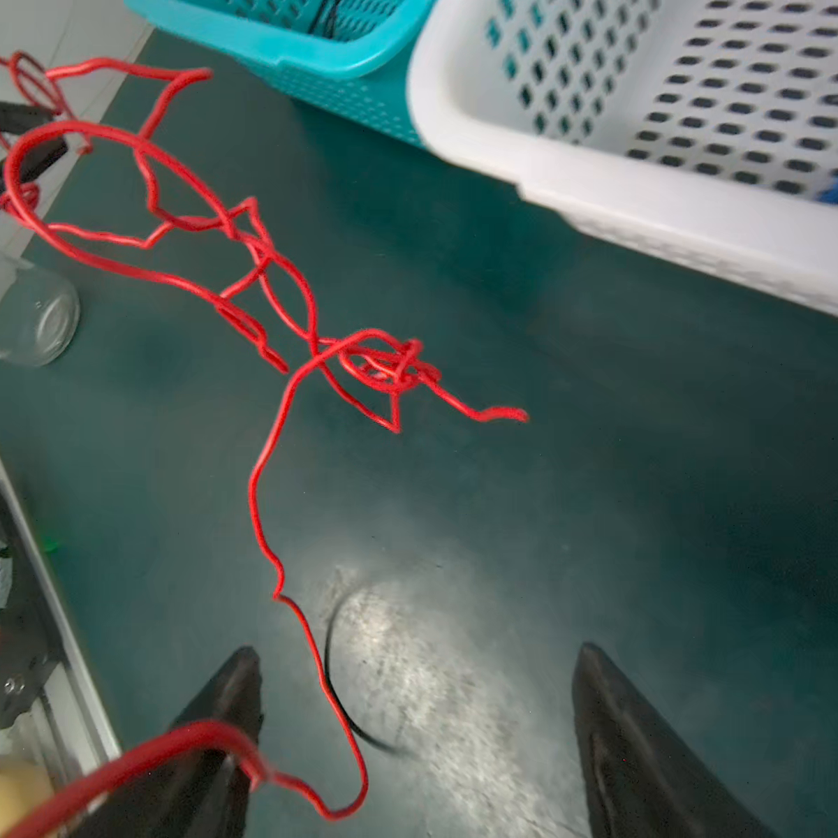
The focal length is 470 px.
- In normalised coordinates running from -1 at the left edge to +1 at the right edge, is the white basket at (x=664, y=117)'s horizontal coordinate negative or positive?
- positive
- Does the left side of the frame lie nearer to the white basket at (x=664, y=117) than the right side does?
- no
